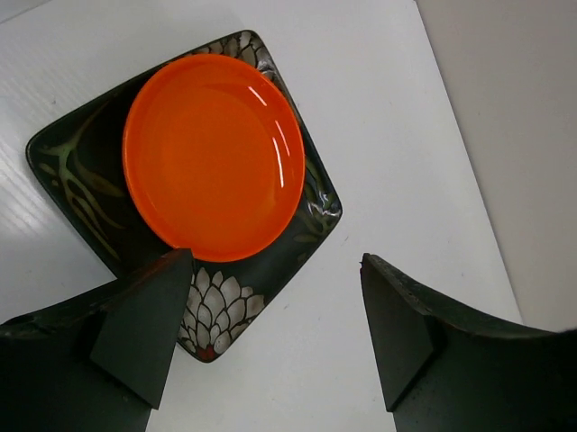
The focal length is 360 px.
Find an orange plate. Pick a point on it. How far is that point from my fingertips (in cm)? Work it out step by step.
Where the fingertips would meet: pixel (274, 258), depth ≈ 14.9 cm
Orange plate: pixel (212, 153), depth ≈ 26.4 cm
Ahead = object depth - fingertip depth = 26.4 - 14.9 = 11.5 cm
Right of the fingertips ≈ -5.1 cm
Down from the fingertips ≈ -6.6 cm
Straight-line distance = √(ahead² + right² + down²) = √(11.5² + (-5.1)² + (-6.6)²) = 14.2 cm
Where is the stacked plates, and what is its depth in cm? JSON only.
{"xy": [274, 261], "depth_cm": 30.7}
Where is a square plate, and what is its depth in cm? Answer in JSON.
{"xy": [226, 311], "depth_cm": 27.8}
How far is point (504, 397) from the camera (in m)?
0.056
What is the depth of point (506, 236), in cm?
67.5
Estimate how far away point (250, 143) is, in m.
0.283
